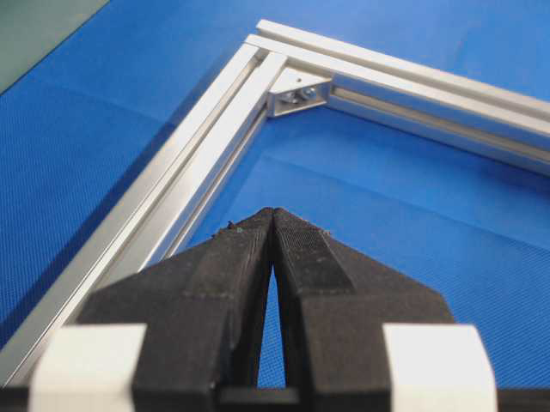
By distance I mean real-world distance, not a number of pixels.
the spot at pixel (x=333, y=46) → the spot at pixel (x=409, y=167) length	88 mm
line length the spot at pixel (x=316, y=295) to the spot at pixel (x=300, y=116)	250 mm
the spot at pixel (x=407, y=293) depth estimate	78 mm
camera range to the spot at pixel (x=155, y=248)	224 mm
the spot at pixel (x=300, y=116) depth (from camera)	320 mm
